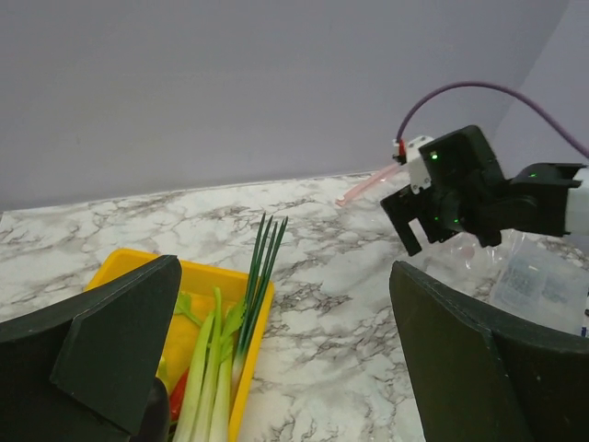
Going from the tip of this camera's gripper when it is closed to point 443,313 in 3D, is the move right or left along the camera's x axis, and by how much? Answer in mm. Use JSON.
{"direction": "right", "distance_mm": 45}

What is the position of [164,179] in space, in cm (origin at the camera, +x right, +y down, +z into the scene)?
(-26.7, -9.3, 72.4)

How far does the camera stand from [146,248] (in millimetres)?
625

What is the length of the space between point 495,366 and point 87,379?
91 mm

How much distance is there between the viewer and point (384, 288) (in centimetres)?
62.9

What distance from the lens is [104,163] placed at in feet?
2.160

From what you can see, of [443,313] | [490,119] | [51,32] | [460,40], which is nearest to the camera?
[443,313]

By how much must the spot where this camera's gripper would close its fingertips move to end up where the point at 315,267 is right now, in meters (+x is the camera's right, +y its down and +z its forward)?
(0.039, 0.056, 0.493)

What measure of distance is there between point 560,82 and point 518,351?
976 millimetres

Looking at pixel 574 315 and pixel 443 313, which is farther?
pixel 574 315

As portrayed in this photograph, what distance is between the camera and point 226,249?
64.7 centimetres

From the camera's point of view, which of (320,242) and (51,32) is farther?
(320,242)

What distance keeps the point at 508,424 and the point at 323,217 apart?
679 mm

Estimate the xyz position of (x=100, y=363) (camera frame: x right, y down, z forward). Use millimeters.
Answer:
(-51, 35, 92)

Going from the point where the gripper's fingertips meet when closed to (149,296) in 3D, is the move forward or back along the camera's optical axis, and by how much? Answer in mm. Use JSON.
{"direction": "back", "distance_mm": 29}

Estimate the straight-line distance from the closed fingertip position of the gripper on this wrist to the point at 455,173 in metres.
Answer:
0.339

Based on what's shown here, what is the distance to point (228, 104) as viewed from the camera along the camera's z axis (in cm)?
66.1

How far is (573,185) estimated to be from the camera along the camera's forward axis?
0.335 meters

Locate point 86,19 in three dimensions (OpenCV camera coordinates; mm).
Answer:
(-296, -290, 503)

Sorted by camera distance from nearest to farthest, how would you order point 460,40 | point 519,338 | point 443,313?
point 519,338, point 443,313, point 460,40

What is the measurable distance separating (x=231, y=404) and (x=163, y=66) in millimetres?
512

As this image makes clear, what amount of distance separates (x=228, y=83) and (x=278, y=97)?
9.9cm

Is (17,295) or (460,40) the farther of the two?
(460,40)

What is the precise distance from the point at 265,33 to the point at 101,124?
318 millimetres

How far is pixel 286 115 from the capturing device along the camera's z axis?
0.718 meters

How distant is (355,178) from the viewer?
0.864 metres

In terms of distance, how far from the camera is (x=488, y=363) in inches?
2.83
